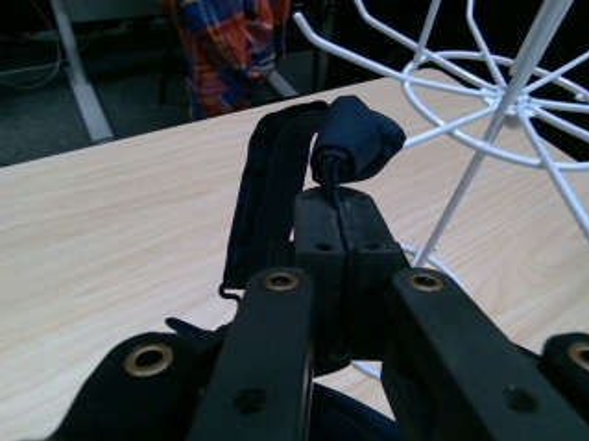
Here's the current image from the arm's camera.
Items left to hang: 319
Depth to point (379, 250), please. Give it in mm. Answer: Around 85 mm.
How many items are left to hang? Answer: There are 319 items left to hang.
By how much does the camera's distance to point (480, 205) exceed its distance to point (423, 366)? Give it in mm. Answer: Point (480, 205) is 379 mm farther back.
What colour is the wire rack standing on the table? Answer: White
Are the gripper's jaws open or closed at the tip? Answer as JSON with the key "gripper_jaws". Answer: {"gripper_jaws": "closed"}
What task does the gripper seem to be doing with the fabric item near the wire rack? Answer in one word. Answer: Hanging
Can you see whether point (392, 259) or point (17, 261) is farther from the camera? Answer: Point (17, 261), I'd say.
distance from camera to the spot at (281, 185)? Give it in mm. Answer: The camera is 146 mm from the spot at (281, 185).
